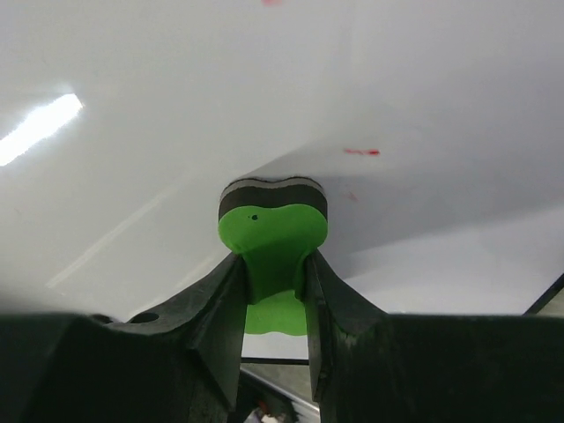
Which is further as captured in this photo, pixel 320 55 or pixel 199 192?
pixel 199 192

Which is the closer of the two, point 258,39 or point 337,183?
point 258,39

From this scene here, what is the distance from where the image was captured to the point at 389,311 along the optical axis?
192 mm

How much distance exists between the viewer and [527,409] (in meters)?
0.029

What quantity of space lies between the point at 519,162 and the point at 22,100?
14.8cm

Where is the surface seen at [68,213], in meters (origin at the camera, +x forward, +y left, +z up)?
(0.136, 0.087, -0.002)

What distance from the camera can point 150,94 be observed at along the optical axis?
0.094 metres

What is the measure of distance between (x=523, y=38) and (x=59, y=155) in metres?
0.135

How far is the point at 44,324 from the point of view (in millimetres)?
34

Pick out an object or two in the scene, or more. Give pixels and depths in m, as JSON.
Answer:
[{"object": "eraser", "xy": [271, 231], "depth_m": 0.118}]

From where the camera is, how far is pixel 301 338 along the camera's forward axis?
0.197m

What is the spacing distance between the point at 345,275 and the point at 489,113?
0.315ft

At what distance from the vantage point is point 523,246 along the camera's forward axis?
14.0cm

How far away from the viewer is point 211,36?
0.080 metres

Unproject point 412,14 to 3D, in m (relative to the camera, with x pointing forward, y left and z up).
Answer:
(0.073, -0.026, 0.042)

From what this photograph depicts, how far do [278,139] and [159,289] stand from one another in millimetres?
107

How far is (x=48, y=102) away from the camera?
0.323 ft

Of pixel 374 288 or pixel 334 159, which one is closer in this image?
pixel 334 159
